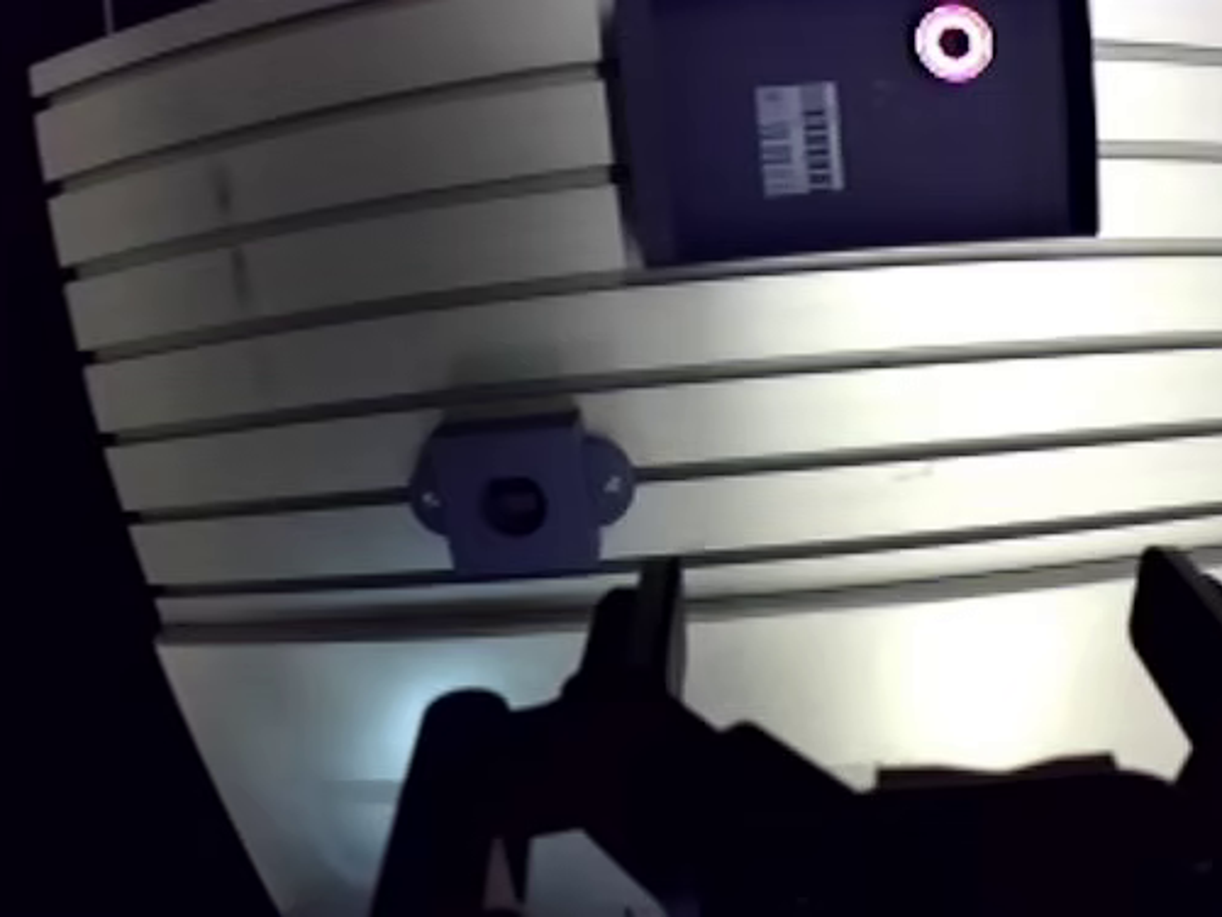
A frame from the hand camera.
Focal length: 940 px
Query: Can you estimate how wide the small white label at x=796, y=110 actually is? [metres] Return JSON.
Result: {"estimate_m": 0.037}
